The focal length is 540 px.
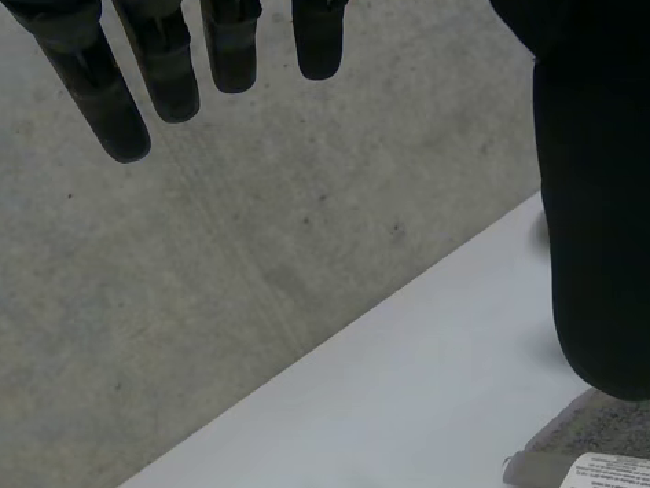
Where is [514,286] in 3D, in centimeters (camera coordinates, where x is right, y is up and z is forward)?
(20.3, -4.6, 57.0)

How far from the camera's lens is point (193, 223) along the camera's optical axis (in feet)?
2.216

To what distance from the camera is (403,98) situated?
31.23 inches

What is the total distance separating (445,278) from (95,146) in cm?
46.2

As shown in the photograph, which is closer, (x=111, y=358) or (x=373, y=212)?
(x=111, y=358)

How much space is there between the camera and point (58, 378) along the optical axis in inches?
24.02

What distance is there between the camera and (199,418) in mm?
663

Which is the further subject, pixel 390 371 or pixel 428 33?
pixel 428 33

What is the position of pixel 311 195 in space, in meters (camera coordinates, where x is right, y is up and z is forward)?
(-0.018, 0.064, 0.734)

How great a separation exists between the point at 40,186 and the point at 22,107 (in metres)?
0.088

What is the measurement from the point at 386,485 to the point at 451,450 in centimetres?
5.4

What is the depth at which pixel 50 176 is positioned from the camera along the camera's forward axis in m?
0.622

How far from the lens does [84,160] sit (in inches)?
25.03

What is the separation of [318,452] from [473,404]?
14.6 centimetres

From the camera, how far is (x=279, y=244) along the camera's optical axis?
714mm

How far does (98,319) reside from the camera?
2.065 ft

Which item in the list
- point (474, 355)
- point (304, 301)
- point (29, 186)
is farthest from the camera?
point (304, 301)

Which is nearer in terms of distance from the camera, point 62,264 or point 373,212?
point 62,264

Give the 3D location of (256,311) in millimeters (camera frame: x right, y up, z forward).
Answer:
(-88, -88, 697)

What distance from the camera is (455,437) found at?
38.9 centimetres

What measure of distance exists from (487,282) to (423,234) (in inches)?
7.30

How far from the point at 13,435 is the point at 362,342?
0.406m

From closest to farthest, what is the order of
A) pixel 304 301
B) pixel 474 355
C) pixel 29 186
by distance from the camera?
1. pixel 474 355
2. pixel 29 186
3. pixel 304 301
